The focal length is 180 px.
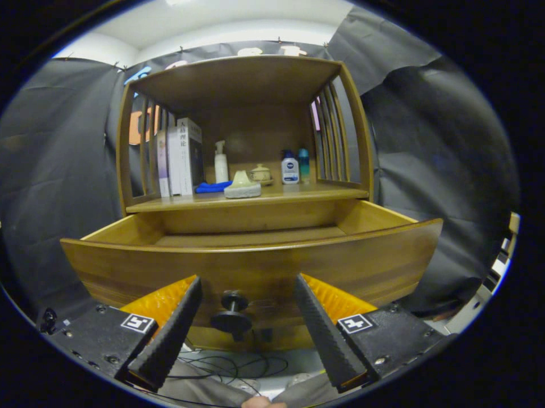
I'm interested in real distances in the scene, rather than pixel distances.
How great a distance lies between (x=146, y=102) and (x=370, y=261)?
25.56 inches

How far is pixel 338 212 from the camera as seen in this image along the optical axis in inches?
18.13

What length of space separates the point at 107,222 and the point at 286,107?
132.0 centimetres

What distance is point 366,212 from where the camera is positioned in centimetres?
33.2

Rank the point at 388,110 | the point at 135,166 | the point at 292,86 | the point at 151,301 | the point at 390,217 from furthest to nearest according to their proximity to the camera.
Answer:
the point at 135,166, the point at 388,110, the point at 292,86, the point at 390,217, the point at 151,301

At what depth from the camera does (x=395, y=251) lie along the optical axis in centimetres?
16.2

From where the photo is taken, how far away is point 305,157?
2.063 ft

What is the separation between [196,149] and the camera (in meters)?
0.55

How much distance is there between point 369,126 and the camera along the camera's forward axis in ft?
2.76

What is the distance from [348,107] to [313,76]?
1.798 feet

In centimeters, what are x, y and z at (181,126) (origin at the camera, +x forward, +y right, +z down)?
(45.1, -26.5, -27.3)

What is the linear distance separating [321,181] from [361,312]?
595 millimetres

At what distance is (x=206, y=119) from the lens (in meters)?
0.61

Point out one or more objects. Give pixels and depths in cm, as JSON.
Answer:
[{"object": "top shelf", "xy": [241, 73], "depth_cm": 35.0}, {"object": "blue cloth", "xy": [212, 186], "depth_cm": 51.2}, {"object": "countertop", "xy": [315, 194], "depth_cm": 35.8}, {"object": "small lidded jar", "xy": [260, 173], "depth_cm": 58.7}, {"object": "wooden drawer", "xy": [252, 266], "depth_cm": 14.4}, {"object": "white spray bottle", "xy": [221, 162], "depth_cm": 60.1}]

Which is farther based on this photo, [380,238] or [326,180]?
[326,180]

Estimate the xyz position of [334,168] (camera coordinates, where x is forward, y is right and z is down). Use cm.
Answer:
(51.5, 18.5, -12.2)

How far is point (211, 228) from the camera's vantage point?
0.46 metres

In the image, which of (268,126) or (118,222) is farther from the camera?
(268,126)
